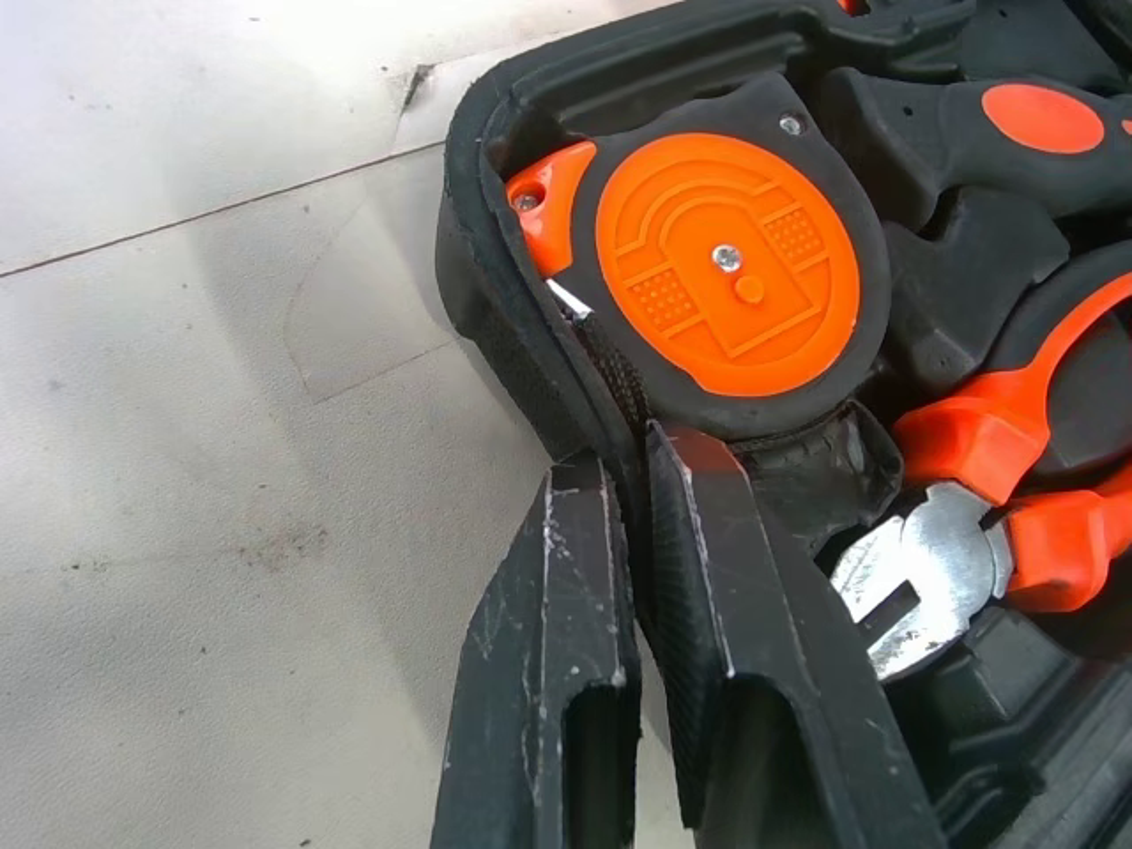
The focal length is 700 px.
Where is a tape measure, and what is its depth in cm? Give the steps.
Pixel: (713, 230)
Edges: (653, 123), (789, 428)
Size in pixels = √((789 − 653)² + (428 − 123)²) = 334 px
True size ≈ 5.1 cm
Distance from the camera = focal length × true size / size in pixels = 700 × 5.1 / 334 = 10.7 cm
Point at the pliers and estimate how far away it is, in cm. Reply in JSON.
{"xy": [913, 582], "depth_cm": 9.8}
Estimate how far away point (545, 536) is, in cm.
7.1
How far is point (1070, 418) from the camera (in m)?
0.116
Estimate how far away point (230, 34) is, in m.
0.131
